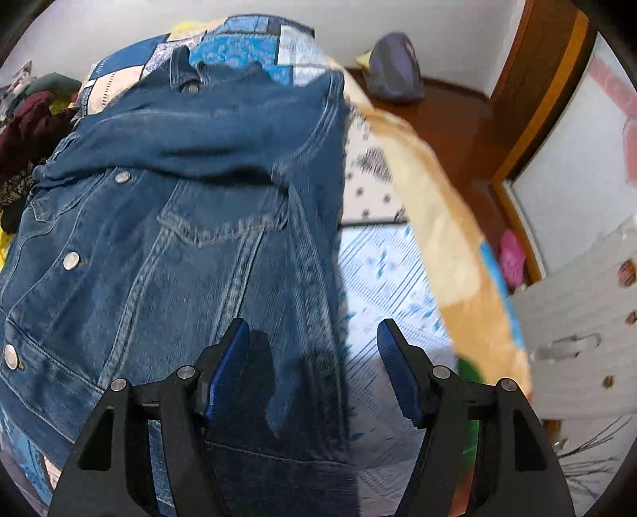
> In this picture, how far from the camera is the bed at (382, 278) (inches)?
about 6.1 inches
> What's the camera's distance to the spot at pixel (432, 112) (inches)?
about 42.5 inches
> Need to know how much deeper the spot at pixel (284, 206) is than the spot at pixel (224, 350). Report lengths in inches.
about 3.3 inches
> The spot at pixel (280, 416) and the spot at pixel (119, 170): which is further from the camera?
the spot at pixel (119, 170)
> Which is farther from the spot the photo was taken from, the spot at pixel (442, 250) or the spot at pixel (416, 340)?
the spot at pixel (442, 250)
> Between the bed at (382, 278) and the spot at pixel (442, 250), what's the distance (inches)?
about 2.4 inches
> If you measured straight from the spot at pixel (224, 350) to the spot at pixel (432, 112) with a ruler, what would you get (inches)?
about 60.0 inches
